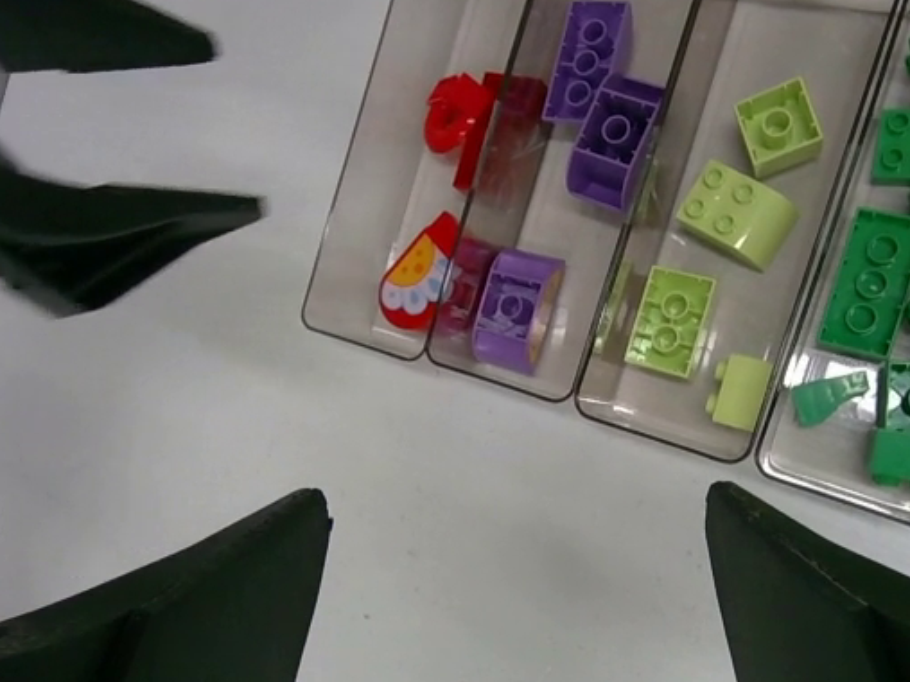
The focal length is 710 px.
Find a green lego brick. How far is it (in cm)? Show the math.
Pixel: (885, 241)
Opposite edges: (851, 354), (894, 213)
Size in the image = √((894 − 851)² + (354 − 213)²) = 147 px
Actual size ≈ 6.6 cm
Distance from the camera = focal length × actual size ÷ size in the image = 710 × 6.6 ÷ 147 = 31.9 cm
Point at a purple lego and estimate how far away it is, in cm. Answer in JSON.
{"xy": [598, 26], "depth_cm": 35.5}
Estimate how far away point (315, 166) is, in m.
0.44
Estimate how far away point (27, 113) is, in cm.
54.4
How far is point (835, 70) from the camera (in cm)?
33.4
